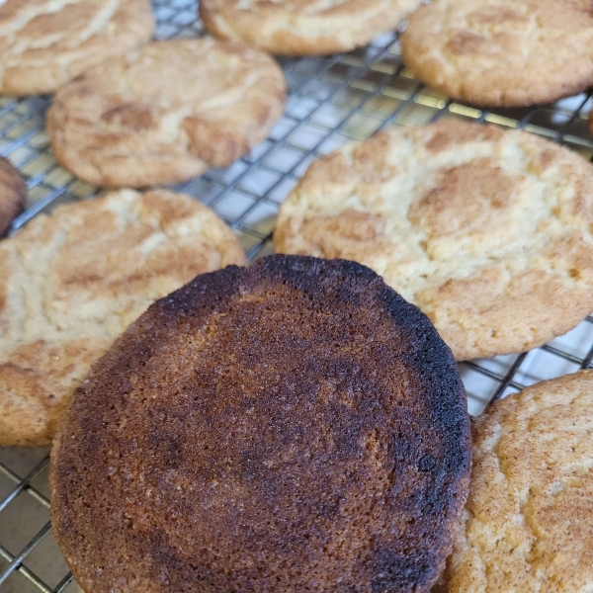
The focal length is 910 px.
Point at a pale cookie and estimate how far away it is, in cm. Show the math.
Position in the image: (166, 113)
Edges: (51, 142), (283, 83)
Apparent size = √((283 − 51)² + (142 − 83)²) = 239 px
Physical size ≈ 8.3 cm
Depth = focal length × physical size / apparent size = 910 × 8.3 / 239 = 31.6 cm
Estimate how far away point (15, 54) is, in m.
0.345
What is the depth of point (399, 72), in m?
0.341
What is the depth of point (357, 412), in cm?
22.4
